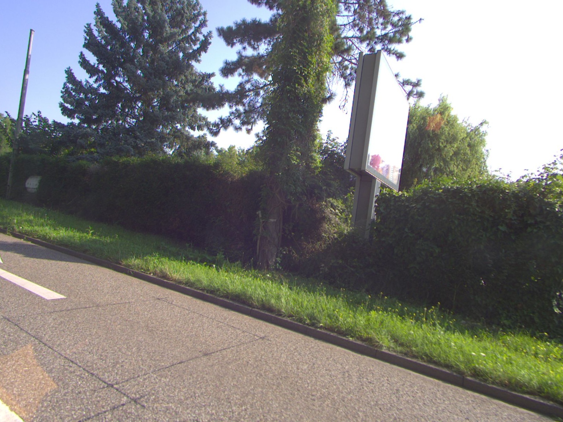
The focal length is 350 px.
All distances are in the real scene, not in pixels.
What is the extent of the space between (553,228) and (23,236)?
12.0m

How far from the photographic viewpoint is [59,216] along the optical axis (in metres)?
14.0

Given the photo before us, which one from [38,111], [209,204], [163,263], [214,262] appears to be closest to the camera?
[163,263]

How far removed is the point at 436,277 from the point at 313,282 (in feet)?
8.18

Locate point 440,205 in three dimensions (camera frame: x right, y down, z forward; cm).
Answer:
(311, -10, 682)

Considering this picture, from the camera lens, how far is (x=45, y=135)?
20.3m

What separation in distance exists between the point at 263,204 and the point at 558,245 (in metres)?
6.04

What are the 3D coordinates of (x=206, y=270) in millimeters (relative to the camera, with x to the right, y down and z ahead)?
(-1595, 1224, 7353)

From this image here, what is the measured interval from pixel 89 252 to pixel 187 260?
231cm

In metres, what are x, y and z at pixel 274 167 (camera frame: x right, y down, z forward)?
(-0.17, -0.99, 8.34)

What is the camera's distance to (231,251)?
361 inches

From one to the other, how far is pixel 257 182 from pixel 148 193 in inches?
187

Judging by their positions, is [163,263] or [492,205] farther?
[163,263]

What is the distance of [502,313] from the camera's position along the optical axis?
6.16 meters

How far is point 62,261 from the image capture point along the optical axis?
7151mm

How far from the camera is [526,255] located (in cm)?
610

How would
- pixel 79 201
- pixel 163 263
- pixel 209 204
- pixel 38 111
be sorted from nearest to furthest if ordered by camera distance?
pixel 163 263, pixel 209 204, pixel 79 201, pixel 38 111

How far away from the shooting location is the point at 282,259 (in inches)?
324

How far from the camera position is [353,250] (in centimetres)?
800

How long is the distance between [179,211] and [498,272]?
9.05 metres

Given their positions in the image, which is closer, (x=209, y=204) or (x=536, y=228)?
(x=536, y=228)

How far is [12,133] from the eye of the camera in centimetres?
1976

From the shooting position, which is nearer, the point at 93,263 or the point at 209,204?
the point at 93,263
